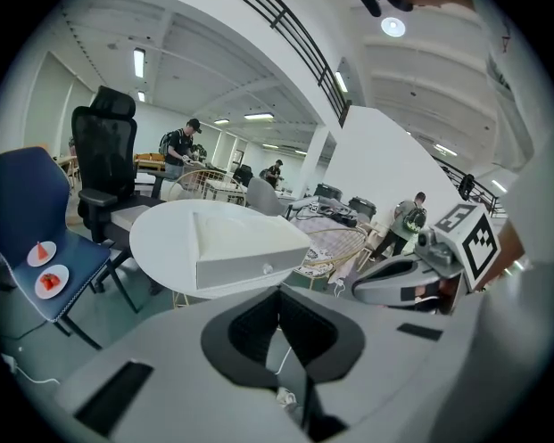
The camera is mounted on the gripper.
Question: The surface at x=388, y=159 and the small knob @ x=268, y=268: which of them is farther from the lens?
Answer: The surface at x=388, y=159 is the more distant one.

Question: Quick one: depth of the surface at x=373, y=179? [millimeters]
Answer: Depth: 2853mm.

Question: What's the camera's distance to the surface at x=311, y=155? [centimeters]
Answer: The depth is 287.4cm.

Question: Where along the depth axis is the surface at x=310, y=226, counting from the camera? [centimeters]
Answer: Somewhere near 124.8cm.

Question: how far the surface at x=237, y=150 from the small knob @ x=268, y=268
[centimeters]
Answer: Around 621.2cm, point to point.

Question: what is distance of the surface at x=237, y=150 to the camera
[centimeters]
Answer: Close to 531.9cm.

